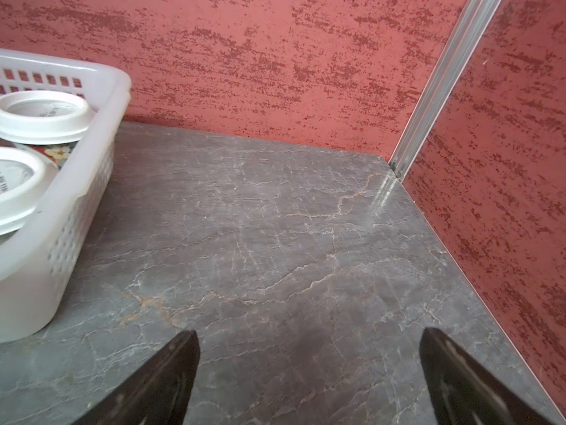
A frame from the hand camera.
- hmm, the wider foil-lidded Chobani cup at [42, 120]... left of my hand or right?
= left
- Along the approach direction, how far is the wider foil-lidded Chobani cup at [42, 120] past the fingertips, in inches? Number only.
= 5.8
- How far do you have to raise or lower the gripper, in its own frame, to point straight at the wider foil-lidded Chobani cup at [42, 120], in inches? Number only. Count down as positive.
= -2.4
